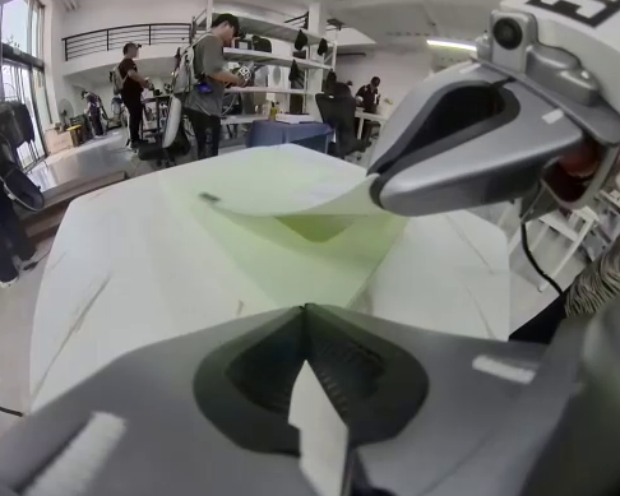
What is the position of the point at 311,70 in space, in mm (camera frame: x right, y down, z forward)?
(79, -3054, 2494)

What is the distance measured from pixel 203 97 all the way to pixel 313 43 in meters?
2.241

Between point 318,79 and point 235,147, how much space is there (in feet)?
6.542

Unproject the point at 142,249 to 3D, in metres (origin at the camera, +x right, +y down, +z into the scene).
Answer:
(-0.225, 0.010, 0.210)

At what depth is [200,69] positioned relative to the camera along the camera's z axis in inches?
35.98

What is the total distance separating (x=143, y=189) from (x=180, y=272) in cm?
28.9

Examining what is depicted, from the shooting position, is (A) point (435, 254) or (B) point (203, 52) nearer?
(A) point (435, 254)

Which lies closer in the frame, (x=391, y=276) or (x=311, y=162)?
(x=391, y=276)

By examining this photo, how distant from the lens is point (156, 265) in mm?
196

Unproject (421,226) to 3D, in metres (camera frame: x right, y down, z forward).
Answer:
(0.196, -0.033, 0.313)

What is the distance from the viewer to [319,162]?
513 millimetres

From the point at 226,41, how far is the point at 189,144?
1.260 metres

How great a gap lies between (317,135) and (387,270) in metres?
2.160

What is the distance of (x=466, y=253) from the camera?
0.877 feet

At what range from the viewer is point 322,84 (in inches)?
107.17

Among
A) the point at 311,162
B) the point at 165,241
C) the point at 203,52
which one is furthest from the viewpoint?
the point at 203,52

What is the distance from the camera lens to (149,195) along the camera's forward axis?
0.306 metres

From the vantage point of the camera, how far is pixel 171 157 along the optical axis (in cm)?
162.9

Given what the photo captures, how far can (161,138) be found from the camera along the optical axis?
1.460m

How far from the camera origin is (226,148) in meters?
2.352

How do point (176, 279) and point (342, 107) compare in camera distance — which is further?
point (342, 107)

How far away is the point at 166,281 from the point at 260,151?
0.493 metres

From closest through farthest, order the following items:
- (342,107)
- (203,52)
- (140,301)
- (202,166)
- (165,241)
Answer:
1. (140,301)
2. (165,241)
3. (202,166)
4. (203,52)
5. (342,107)
